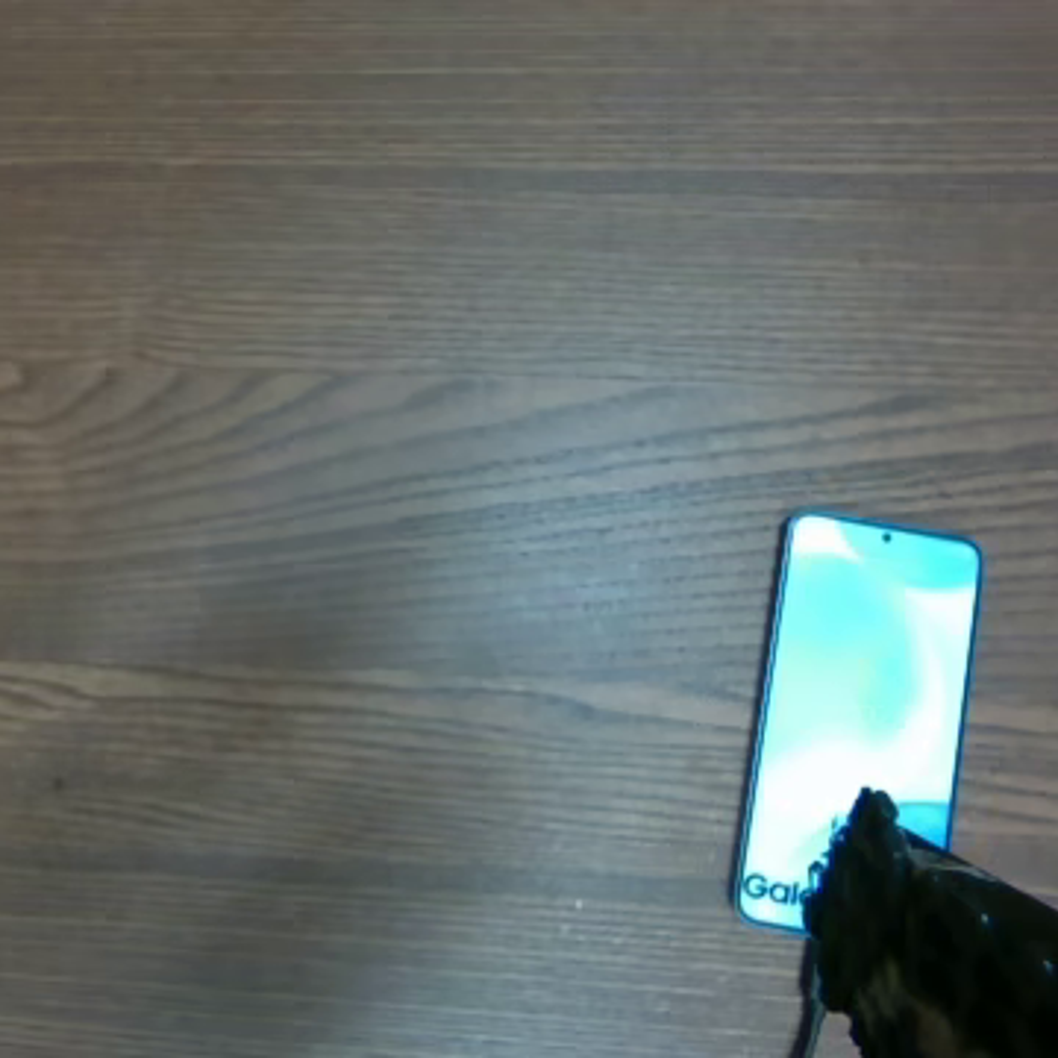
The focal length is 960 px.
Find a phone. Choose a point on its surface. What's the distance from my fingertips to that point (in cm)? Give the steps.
Where the fingertips would meet: pixel (381, 869), depth ~ 9.5 cm
Phone: pixel (880, 583), depth ~ 36.5 cm
Ahead = object depth - fingertip depth = 36.5 - 9.5 = 27.0 cm
Right of the fingertips ~ 18.9 cm
Down from the fingertips ~ -1.4 cm
Straight-line distance = sqrt(ahead**2 + right**2 + down**2) = sqrt(27.0**2 + 18.9**2 + (-1.4)**2) = 33.0 cm
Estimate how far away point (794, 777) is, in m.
0.359
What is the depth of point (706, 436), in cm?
38.2
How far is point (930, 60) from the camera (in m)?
0.399
